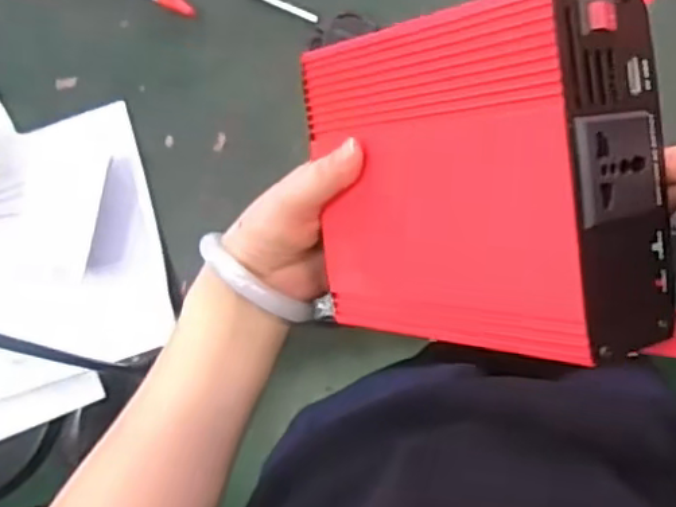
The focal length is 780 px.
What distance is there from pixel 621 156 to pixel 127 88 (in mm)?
513

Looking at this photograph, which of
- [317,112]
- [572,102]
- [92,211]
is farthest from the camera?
[92,211]

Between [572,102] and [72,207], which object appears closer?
[572,102]

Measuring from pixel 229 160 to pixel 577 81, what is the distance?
1.440 feet

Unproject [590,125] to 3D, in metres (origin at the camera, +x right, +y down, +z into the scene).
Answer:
(0.091, -0.046, 0.270)

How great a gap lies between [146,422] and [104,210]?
0.953 feet

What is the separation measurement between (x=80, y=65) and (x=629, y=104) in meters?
0.543

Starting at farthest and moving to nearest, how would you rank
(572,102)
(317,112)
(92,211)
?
(92,211), (317,112), (572,102)

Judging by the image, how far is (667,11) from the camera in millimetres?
603

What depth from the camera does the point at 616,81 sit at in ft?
0.927

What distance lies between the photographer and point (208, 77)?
677 mm

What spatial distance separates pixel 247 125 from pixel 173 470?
32.6 centimetres

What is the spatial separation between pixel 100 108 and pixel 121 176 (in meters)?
0.069

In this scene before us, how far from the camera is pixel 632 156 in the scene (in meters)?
0.283

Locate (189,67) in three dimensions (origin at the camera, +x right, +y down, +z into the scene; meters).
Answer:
(-0.125, -0.160, 0.681)

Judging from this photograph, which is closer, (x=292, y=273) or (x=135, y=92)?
(x=292, y=273)

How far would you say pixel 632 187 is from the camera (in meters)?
0.285

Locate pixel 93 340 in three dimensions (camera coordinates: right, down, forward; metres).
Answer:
(-0.192, 0.068, 0.668)

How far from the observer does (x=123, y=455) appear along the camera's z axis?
414 millimetres

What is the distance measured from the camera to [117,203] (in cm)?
67.4

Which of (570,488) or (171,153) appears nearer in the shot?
(570,488)

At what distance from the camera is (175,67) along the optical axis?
2.243ft

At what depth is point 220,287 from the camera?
0.430m
